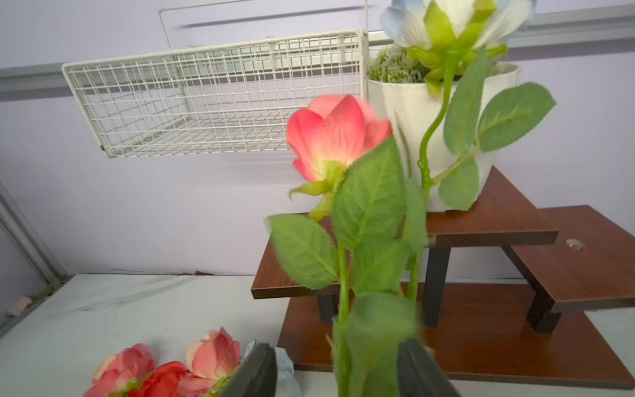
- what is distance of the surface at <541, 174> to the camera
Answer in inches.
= 15
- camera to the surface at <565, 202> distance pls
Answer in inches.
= 15
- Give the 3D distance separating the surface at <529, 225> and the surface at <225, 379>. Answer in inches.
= 14
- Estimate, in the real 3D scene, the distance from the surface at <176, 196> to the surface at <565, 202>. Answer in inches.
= 26
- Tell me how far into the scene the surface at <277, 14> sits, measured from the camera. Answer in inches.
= 14
